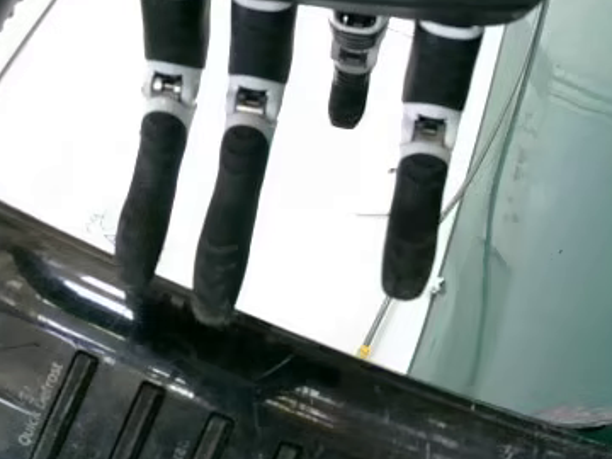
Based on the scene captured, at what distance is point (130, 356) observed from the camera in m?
0.14

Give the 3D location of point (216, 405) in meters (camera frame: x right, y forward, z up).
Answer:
(-0.020, 0.138, -0.040)

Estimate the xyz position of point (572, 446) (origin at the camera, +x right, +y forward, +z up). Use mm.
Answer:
(64, 139, -55)

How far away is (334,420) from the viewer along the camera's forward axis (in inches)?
5.43

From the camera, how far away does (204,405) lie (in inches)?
5.41

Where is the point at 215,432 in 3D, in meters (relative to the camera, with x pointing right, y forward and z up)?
(-0.020, 0.136, -0.046)

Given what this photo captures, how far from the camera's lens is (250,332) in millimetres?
142

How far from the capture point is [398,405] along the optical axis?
140mm

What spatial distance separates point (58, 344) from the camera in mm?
138

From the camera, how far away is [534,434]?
140mm

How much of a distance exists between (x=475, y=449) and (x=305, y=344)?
0.05 m

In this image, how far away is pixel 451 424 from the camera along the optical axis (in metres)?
0.14

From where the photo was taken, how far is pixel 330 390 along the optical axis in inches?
5.50
